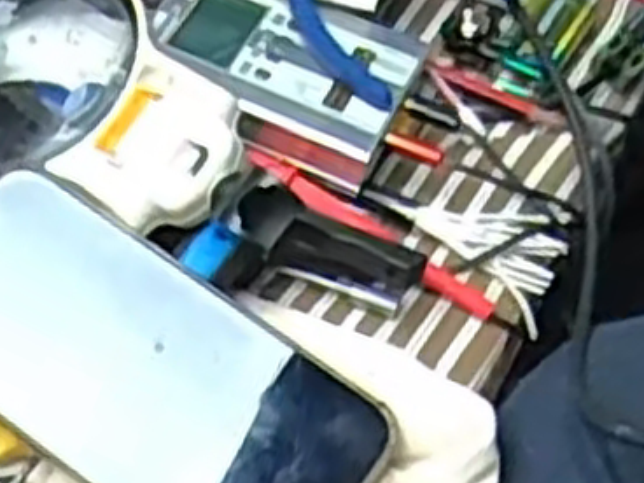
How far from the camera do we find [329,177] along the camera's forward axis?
473 mm

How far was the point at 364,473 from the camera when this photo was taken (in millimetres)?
397

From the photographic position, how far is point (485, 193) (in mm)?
486

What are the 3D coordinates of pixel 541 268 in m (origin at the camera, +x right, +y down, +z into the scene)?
(0.081, 0.010, 0.483)

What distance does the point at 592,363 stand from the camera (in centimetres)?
45.3

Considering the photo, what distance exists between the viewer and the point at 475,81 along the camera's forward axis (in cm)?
52.7

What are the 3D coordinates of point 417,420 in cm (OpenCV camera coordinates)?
(3.2, 6.0, 42.7)

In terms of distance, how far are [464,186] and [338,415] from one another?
0.13 metres

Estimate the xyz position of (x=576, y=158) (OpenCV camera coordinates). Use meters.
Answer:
(0.100, -0.033, 0.515)

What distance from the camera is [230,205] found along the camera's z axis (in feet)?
1.35

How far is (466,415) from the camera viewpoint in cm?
43.4

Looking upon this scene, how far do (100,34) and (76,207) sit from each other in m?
0.13

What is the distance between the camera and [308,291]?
46.8 centimetres

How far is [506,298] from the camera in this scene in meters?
0.48

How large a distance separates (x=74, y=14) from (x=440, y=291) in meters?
0.20
